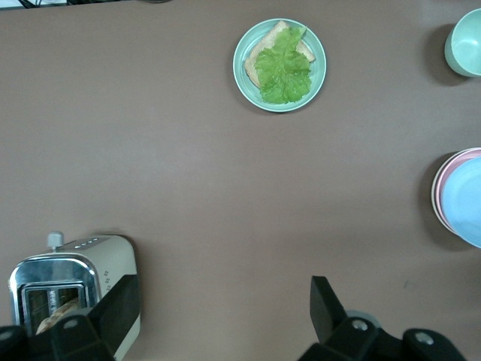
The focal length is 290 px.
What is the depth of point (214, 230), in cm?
65.8
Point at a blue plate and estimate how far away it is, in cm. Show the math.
Location: (461, 191)
Endpoints: (461, 164), (461, 237)
Span in pixels = 237 - 164 = 73 px
Physical span ≈ 15.4 cm
Distance = focal length × physical span / span in pixels = 290 × 15.4 / 73 = 61.2 cm
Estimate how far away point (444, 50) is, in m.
0.641
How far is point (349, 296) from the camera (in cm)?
65.9
